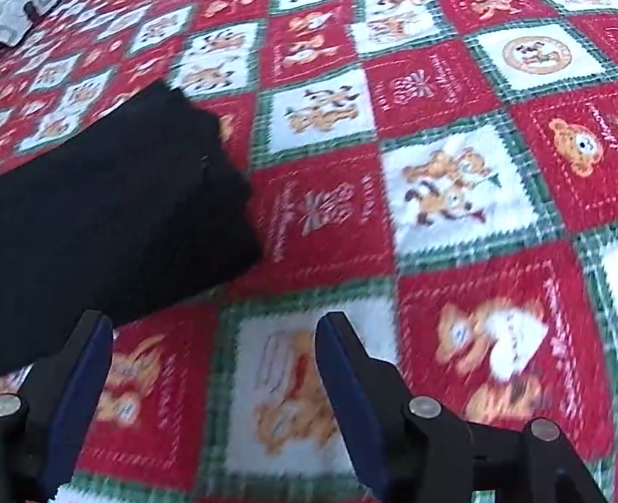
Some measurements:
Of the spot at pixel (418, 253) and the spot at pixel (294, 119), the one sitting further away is the spot at pixel (294, 119).
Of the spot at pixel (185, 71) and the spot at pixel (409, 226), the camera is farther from the spot at pixel (185, 71).
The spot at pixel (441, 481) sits 6.4 centimeters from the camera.
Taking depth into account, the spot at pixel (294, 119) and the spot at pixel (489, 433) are 24.8 centimeters apart.
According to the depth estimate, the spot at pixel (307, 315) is 19.8 centimeters from the camera.
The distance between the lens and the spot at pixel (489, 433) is 8.1 centimeters.
